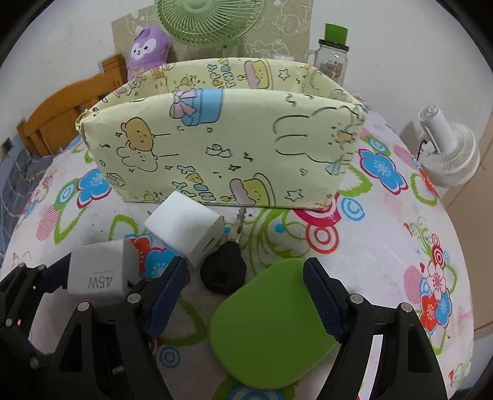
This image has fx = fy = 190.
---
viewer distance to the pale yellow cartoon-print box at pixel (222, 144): 0.105 meters
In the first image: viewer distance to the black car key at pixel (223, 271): 0.123 meters
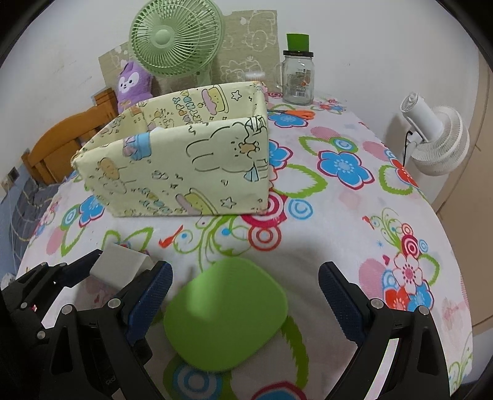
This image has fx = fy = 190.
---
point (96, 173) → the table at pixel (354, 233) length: 0.251 meters
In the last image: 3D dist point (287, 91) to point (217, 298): 0.455 meters
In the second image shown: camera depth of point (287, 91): 0.387 meters
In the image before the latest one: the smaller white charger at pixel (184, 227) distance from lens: 0.123 meters
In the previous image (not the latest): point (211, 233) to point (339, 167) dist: 0.098 meters
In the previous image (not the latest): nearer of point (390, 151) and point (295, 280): point (295, 280)
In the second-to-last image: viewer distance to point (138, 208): 0.161 meters
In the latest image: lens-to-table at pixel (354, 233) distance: 0.159 meters
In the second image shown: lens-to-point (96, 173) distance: 0.135 meters
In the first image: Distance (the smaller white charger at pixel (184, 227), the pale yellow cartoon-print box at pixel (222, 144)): 0.060 meters
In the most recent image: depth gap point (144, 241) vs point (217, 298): 0.049 meters
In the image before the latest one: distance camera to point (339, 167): 0.113 meters
